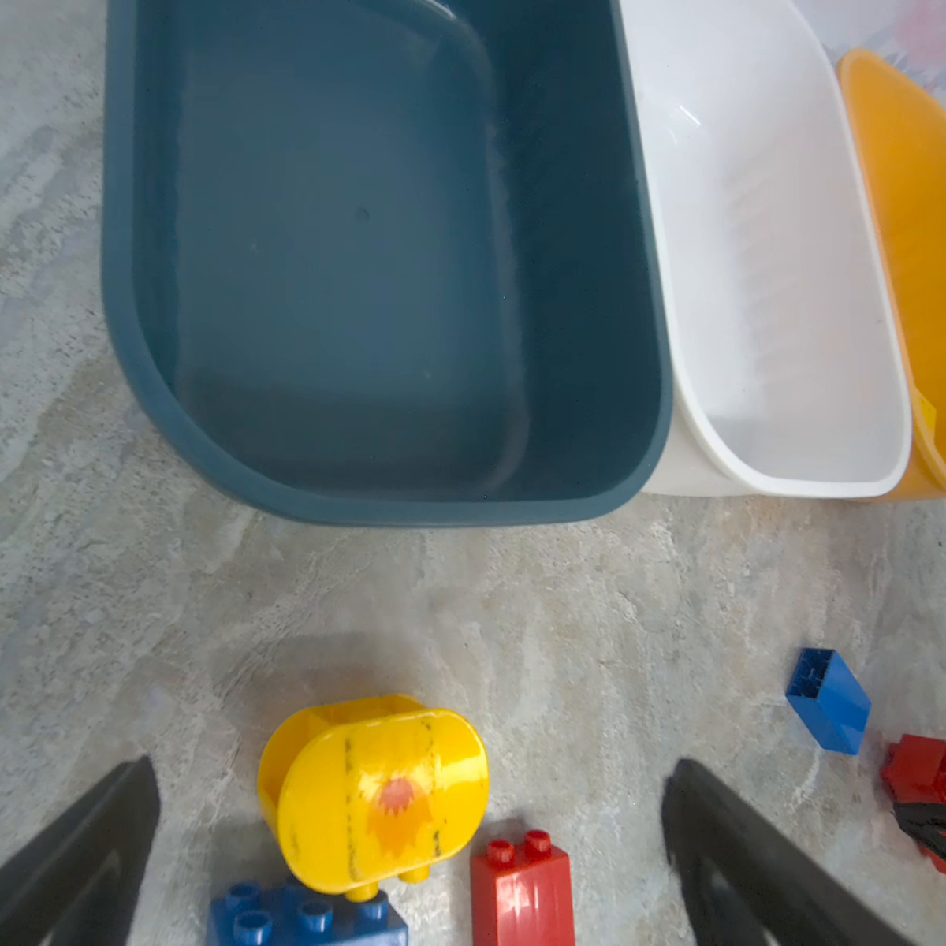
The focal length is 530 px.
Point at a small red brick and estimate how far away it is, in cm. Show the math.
Pixel: (520, 889)
Edges: (472, 891), (572, 887)
Apparent size = sqrt((572 - 472)**2 + (891 - 887)**2) = 100 px
True size ~ 3.5 cm
Depth = focal length * true size / apparent size = 530 * 3.5 / 100 = 18.6 cm
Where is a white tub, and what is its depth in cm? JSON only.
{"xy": [812, 458], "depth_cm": 26.6}
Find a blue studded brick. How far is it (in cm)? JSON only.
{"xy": [307, 913], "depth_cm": 13.9}
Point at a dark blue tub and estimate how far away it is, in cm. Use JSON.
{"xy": [122, 286], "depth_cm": 10.5}
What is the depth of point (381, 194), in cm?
21.3
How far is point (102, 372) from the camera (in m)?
0.162
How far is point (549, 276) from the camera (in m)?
0.217
